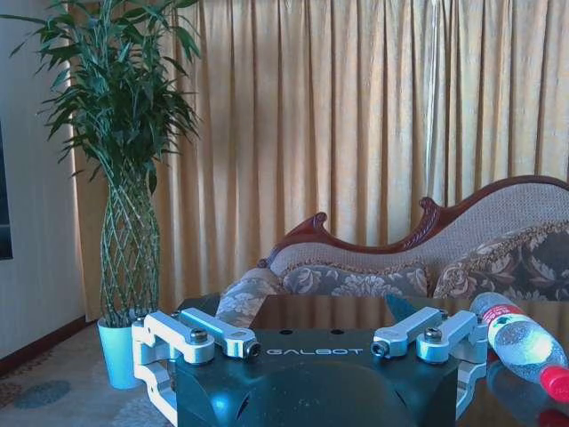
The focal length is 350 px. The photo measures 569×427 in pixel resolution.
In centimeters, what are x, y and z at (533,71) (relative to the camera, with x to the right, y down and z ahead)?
(159.3, -94.5, 223.4)

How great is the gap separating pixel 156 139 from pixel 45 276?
4.514 ft

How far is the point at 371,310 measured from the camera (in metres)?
0.65

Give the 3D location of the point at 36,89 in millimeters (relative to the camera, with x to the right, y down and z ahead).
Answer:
(-1605, -831, 2233)

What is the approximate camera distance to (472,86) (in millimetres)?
2275

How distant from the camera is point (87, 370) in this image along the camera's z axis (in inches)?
78.95

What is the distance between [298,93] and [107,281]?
1648mm

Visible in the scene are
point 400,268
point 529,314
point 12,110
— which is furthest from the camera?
point 12,110

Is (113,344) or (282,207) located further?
(282,207)

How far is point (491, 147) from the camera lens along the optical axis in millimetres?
2308

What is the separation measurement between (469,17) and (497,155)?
90.8cm

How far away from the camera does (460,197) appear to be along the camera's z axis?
2304 millimetres

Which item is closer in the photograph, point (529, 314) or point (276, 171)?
point (529, 314)

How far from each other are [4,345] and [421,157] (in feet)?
9.13

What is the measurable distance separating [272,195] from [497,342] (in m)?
2.08

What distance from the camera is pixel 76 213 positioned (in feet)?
8.43

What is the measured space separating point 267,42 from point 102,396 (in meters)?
2.33

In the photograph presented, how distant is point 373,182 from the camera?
2.37 m

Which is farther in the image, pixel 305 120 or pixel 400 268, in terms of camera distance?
pixel 305 120

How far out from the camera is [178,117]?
2.08 meters

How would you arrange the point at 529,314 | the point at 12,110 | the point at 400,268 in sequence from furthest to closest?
the point at 12,110, the point at 400,268, the point at 529,314

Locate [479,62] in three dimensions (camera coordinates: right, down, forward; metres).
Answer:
(1.260, -1.015, 2.262)

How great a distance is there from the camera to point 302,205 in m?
2.44
